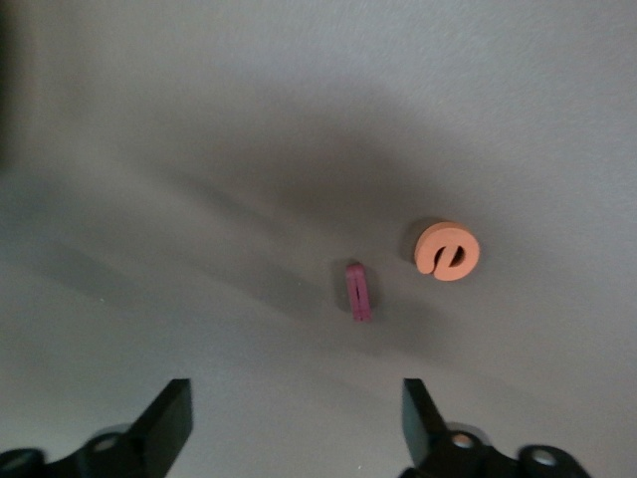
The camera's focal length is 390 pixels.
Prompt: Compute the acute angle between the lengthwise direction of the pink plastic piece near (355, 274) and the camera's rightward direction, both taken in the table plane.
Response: 79°

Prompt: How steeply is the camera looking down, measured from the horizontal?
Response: 67°

